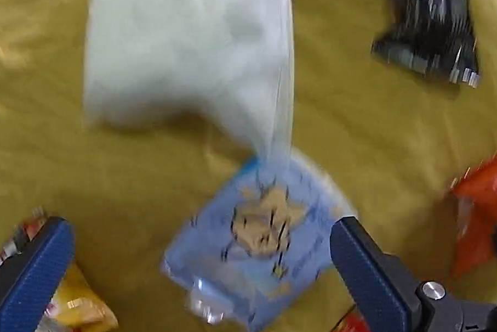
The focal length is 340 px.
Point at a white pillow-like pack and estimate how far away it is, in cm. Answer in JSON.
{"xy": [190, 27], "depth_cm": 14.6}
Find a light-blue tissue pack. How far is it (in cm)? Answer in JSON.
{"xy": [257, 245], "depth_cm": 16.4}
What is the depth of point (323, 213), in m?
0.162
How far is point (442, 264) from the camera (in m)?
0.184
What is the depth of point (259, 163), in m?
0.164
